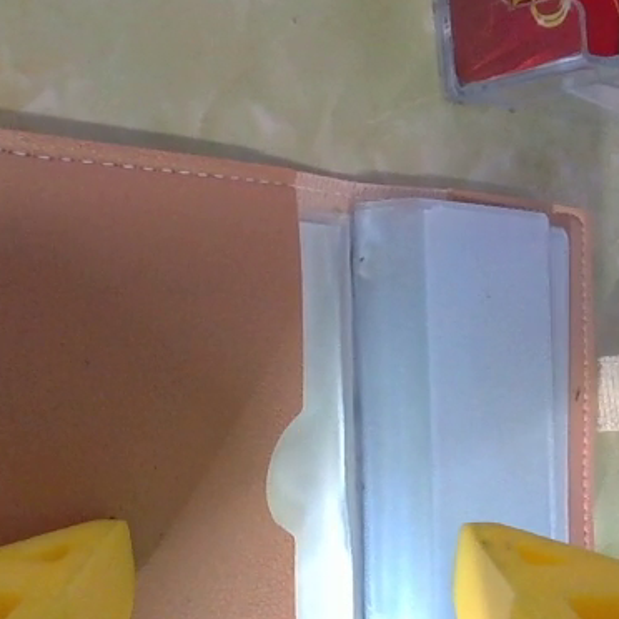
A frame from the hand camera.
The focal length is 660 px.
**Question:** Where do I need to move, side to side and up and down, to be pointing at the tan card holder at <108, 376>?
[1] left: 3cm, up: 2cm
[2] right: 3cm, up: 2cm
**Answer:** 1

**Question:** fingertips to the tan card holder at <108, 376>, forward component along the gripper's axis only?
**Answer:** 1cm

